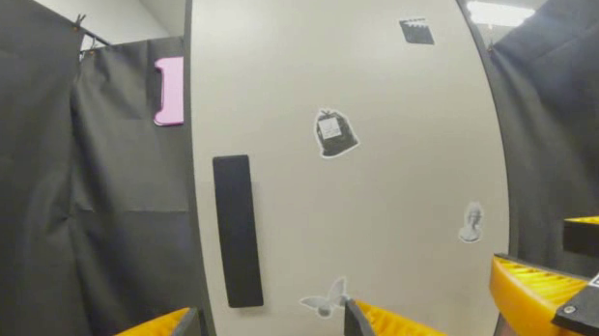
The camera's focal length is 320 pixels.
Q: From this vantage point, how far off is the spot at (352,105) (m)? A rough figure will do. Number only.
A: 0.28
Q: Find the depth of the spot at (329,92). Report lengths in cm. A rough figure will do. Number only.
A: 28
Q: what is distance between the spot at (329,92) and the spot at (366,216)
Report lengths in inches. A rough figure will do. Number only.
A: 5
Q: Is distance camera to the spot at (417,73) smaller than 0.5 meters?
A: Yes
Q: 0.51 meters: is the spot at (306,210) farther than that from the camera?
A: No
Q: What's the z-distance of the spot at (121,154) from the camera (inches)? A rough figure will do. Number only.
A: 39
